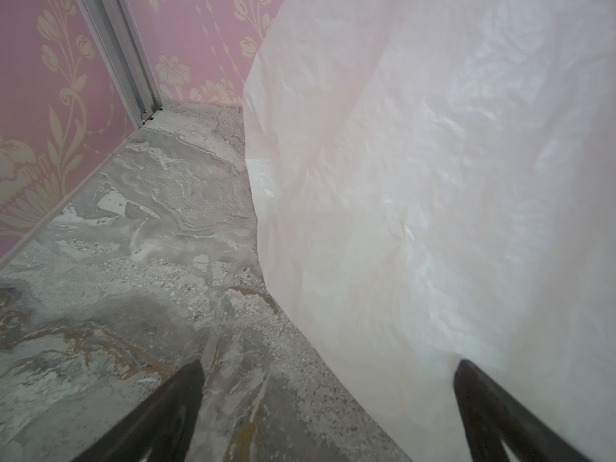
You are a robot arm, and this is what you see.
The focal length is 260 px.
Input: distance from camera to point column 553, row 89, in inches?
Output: about 3.0 inches
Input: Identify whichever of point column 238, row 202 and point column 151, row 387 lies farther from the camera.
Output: point column 238, row 202
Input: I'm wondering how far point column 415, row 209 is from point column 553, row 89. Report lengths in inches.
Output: about 2.3 inches
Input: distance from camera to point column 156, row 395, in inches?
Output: about 3.1 inches
